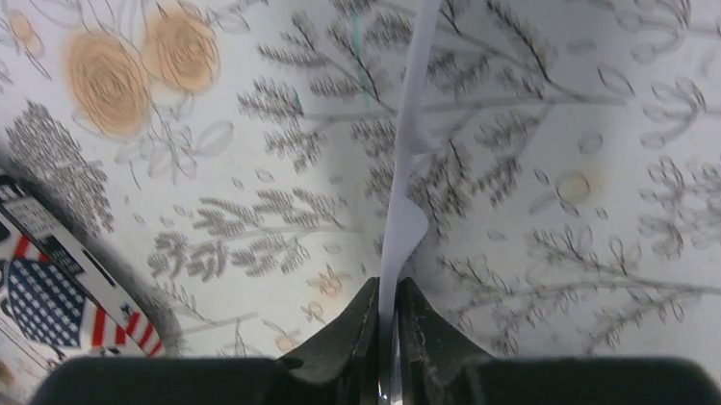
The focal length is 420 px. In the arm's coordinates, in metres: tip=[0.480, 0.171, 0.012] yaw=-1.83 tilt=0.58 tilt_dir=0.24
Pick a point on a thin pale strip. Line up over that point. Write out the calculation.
Thin pale strip: at (409, 144)
Spot straight below the gripper: (395, 279)
Offset right in the picture ≈ 0.005 m
Offset up in the picture ≈ 0.050 m
Picture right, in the arm's axes = (cos(yaw), sin(yaw)) = (cos(-1.83), sin(-1.83)) = (-0.256, -0.967)
Picture up, in the arm's axes = (-sin(yaw), cos(yaw)) = (0.967, -0.256)
Move = offset right × picture right + offset up × picture up = 0.005 × (-0.256, -0.967) + 0.050 × (0.967, -0.256) = (0.047, -0.018) m
Target = tip + move = (0.480, 0.171) + (0.047, -0.018) = (0.527, 0.153) m
Distance to move = √(0.047² + (-0.018)²) = 0.050 m
Lined up before the move (within 0.02 m)? 0.050 ≥ 0.02, so no
